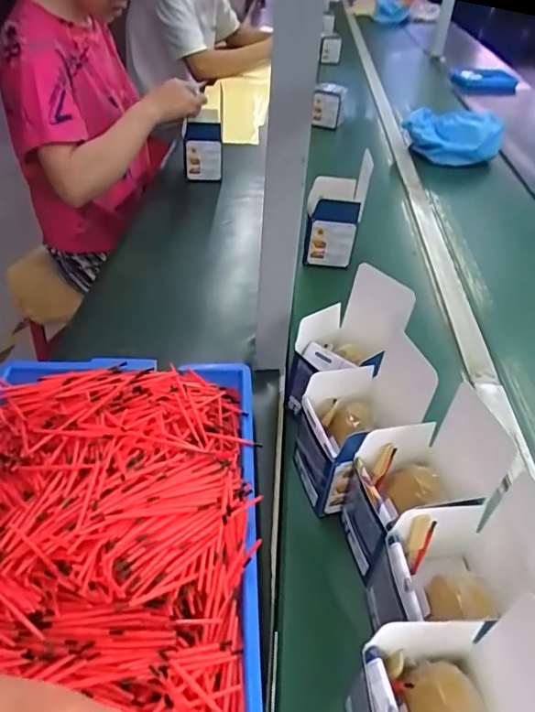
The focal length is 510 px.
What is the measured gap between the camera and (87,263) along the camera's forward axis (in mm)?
1184

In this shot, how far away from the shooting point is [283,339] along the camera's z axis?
0.66m

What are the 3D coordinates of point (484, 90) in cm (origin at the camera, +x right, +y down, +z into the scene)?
(80.2, -98.5, 190.3)

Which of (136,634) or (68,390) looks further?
(68,390)

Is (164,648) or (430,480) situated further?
(430,480)

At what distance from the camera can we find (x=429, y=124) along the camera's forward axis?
4.255ft

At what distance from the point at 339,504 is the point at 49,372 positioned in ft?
1.18

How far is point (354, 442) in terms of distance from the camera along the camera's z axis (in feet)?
1.54

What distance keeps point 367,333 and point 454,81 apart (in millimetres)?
1835

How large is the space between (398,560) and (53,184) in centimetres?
101.0

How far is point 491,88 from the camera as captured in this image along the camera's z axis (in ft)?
6.23

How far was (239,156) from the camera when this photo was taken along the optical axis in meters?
1.20

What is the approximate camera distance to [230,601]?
413 millimetres

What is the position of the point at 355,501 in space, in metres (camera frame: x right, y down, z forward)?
(0.091, 0.150, 0.528)

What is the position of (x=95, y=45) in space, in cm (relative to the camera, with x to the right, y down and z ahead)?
(-34.1, -61.7, 102.0)

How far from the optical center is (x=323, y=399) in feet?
1.77

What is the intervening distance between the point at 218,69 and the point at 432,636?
6.547 ft

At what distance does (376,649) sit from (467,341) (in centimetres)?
52.5

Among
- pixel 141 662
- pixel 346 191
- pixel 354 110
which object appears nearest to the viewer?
pixel 141 662

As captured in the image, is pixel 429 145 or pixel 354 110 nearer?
pixel 429 145

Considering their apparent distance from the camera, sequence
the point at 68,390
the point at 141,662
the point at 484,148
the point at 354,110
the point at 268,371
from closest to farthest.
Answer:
the point at 141,662, the point at 68,390, the point at 268,371, the point at 484,148, the point at 354,110

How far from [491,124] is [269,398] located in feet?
3.32

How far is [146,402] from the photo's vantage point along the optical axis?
542mm
